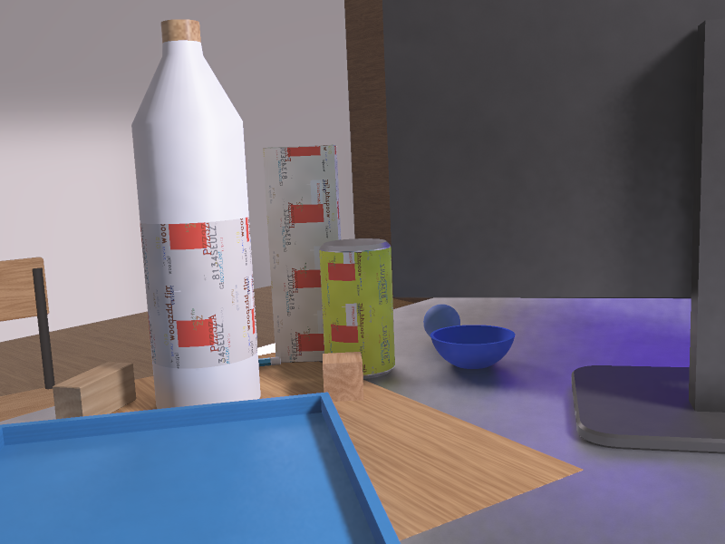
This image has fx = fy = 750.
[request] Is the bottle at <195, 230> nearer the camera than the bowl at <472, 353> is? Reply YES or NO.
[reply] YES.
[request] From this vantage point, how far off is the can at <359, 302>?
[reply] From the lens, the can at <359, 302> is about 66.9 centimetres away.
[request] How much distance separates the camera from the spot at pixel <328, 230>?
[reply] Seen from the camera, the spot at pixel <328, 230> lies at a depth of 72.9 centimetres.
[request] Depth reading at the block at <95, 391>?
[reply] From the viewpoint of this photo, the block at <95, 391> is 60.0 centimetres away.
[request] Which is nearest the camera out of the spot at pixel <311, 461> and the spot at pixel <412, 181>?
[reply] In the depth comparison of the spot at pixel <311, 461> and the spot at pixel <412, 181>, the closer one is the spot at pixel <311, 461>.
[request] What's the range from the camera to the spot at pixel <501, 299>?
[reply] The camera sees the spot at pixel <501, 299> at a depth of 102.0 centimetres.
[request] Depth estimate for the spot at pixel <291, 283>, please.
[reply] Along the camera's viewing axis, the spot at pixel <291, 283> is 73.7 centimetres out.
